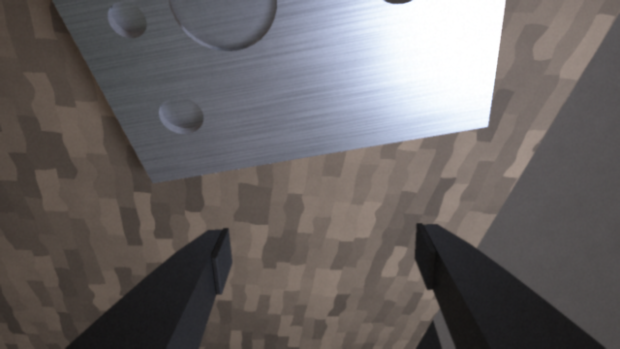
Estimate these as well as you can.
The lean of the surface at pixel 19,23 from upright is 90 degrees.
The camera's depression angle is 49 degrees.
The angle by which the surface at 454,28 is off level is 0 degrees.
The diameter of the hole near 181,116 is 1 inch.
